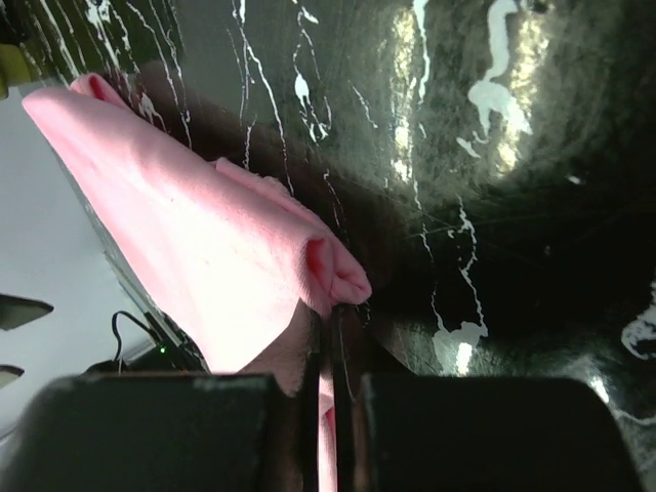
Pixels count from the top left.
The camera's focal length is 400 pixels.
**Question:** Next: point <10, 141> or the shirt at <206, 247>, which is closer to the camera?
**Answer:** the shirt at <206, 247>

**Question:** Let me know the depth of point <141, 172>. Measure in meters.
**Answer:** 0.172 meters

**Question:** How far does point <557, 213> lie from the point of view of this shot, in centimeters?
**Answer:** 7.4 centimeters

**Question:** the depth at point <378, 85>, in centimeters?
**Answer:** 9.1 centimeters

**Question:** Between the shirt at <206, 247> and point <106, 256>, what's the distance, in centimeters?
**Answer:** 75.5 centimeters

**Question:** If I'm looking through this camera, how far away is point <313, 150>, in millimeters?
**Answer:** 121 millimeters

